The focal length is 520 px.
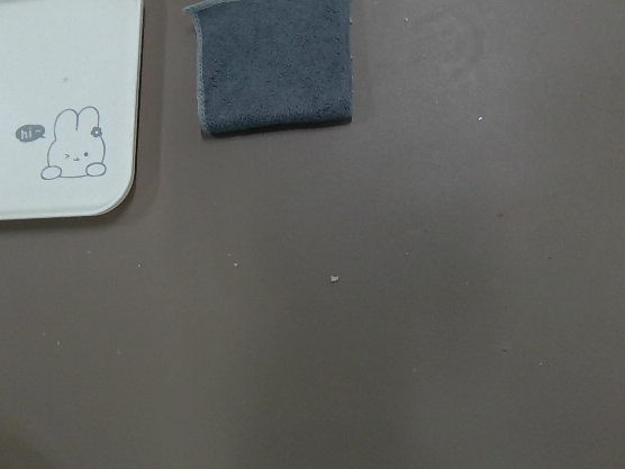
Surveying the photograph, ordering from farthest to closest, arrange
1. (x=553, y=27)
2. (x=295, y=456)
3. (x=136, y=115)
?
1. (x=136, y=115)
2. (x=553, y=27)
3. (x=295, y=456)

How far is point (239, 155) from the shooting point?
41.6 cm

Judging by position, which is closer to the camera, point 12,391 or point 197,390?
point 197,390

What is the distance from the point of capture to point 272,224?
1.314 feet

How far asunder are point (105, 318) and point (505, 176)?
32.4cm

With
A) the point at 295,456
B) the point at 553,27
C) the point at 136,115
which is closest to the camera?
the point at 295,456

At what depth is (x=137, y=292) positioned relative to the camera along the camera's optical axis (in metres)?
0.41

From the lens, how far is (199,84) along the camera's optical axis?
0.42 metres

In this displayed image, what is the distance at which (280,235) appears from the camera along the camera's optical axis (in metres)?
0.40

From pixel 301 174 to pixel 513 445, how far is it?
242 mm

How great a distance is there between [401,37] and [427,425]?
292 mm

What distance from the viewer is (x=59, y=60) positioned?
46.3 cm

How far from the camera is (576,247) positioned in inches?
14.13

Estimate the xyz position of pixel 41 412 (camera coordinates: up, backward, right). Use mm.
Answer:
(-138, -404, -211)

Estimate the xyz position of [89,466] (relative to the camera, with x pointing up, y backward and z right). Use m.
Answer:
(-0.174, -0.389, -0.167)

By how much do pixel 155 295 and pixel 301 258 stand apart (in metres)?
0.12

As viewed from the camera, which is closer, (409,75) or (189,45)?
(409,75)

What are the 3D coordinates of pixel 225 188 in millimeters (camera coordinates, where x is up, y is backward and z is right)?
(37, -413, -69)

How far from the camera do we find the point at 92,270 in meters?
0.42

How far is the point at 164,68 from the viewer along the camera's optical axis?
444 millimetres

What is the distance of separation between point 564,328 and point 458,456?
0.367 ft

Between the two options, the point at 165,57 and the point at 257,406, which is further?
the point at 165,57

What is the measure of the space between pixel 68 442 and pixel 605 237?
1.380 ft
